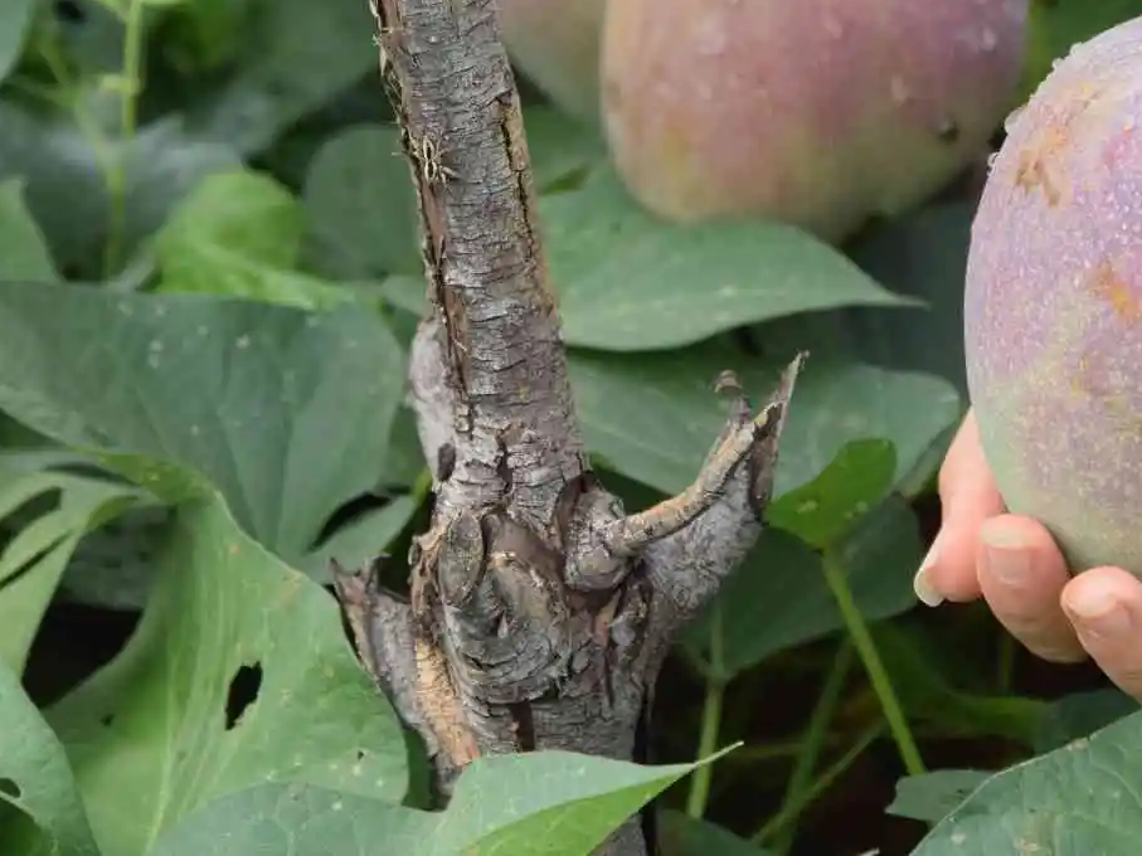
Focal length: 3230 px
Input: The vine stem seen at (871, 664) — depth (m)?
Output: 0.691 metres
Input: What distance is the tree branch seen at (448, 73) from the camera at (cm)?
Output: 54.1 centimetres
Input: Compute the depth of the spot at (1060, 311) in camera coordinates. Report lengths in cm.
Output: 52.5 centimetres
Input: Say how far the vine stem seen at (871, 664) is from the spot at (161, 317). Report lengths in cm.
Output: 17.9 centimetres
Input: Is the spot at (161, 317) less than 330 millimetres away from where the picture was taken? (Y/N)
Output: N
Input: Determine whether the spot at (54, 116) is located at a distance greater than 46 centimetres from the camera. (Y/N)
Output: Y
